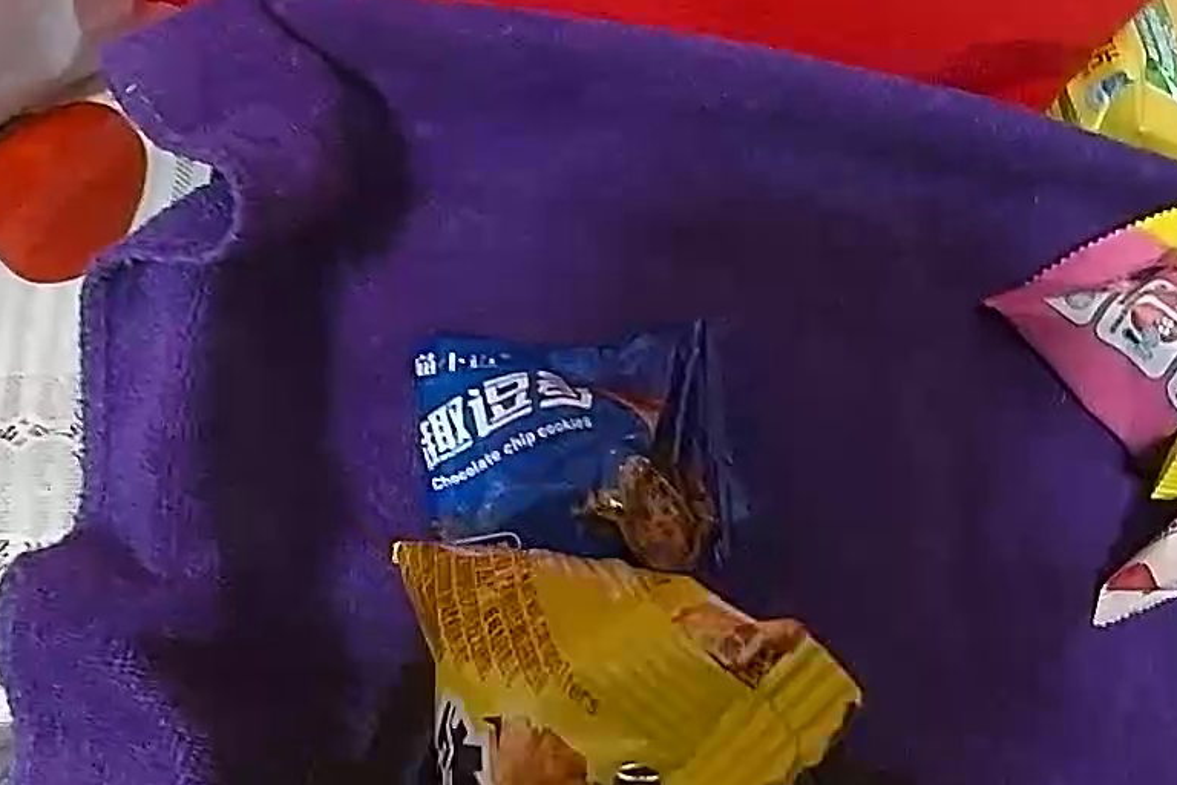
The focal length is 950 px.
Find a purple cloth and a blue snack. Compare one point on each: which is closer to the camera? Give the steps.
Purple cloth: at (422, 172), depth ≈ 19.9 cm
Blue snack: at (592, 448), depth ≈ 16.9 cm
Comparison: 16.9 < 19.9
Closer to the camera: blue snack
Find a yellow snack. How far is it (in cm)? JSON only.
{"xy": [618, 718], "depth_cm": 9.4}
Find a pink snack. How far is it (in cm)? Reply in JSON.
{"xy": [1171, 345], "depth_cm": 19.2}
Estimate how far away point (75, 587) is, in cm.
11.6
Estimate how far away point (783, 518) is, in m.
0.191
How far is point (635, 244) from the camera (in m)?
0.206
